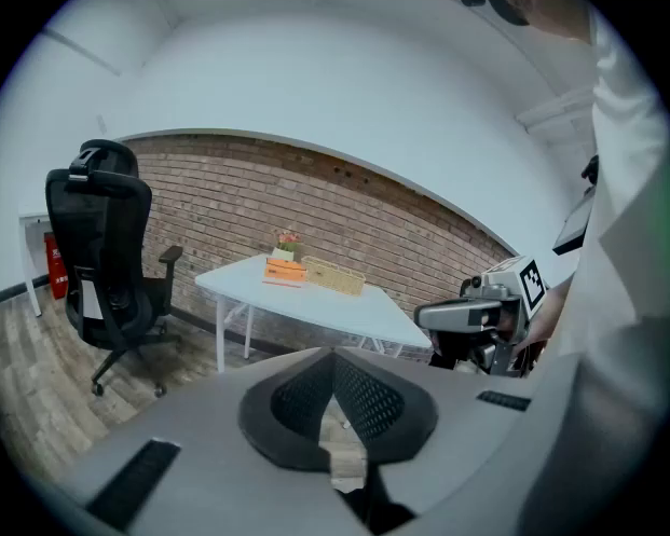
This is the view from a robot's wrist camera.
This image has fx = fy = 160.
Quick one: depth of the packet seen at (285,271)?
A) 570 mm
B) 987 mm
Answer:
A)
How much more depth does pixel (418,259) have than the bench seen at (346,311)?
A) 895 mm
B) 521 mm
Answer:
B)
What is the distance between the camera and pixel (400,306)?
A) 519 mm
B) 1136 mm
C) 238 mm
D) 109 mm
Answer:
B)
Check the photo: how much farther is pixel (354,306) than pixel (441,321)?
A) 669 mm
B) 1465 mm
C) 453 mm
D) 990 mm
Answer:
C)
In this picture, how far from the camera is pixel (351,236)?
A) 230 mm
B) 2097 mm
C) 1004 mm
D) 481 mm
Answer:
C)
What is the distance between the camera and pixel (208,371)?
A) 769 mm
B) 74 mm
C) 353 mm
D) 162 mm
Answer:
A)
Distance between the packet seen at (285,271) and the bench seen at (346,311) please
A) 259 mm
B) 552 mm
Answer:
A)
